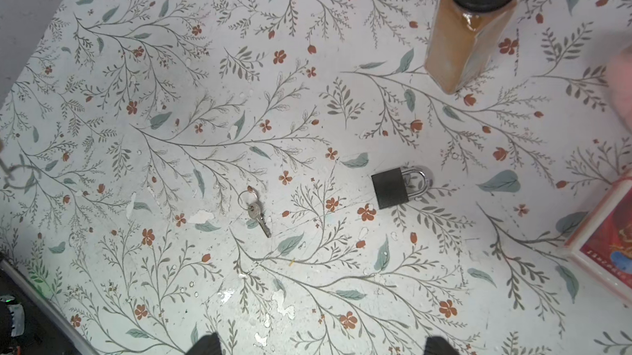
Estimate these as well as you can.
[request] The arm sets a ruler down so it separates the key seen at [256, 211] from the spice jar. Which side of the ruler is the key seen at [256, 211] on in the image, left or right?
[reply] left
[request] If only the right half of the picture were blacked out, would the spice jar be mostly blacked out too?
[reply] yes
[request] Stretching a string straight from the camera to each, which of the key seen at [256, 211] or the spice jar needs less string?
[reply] the spice jar
